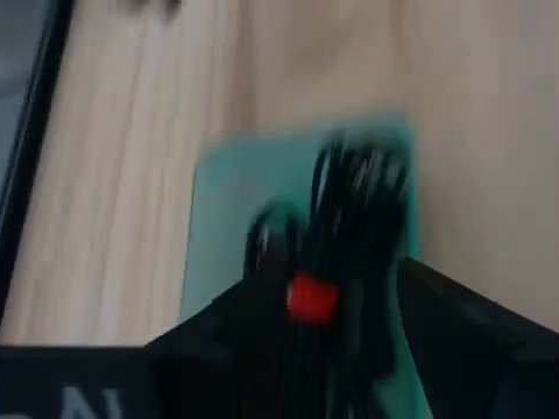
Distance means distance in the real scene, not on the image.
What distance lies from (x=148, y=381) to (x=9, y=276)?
466 mm

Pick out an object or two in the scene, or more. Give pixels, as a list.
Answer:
- red tie [312, 296]
- coil [360, 175]

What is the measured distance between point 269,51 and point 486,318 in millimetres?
299

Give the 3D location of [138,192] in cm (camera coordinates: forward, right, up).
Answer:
(35.5, -12.7, 1.5)

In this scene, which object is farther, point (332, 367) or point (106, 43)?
point (106, 43)

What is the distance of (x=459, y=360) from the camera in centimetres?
6.9

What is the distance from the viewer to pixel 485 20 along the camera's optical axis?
0.772 feet

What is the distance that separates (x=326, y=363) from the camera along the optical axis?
0.199 metres

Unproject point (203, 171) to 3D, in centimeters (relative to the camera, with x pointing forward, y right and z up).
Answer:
(32.2, -6.3, 3.2)

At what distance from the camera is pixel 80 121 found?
42.9 cm

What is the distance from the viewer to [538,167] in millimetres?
201

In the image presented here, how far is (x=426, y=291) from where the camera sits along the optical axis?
82mm

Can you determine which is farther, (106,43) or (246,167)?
(106,43)

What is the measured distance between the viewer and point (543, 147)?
20.2cm

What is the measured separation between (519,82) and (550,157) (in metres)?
0.052

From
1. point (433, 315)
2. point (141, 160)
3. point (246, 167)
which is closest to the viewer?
point (433, 315)

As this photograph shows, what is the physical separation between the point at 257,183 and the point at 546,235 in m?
0.193

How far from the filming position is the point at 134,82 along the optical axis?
0.399 m
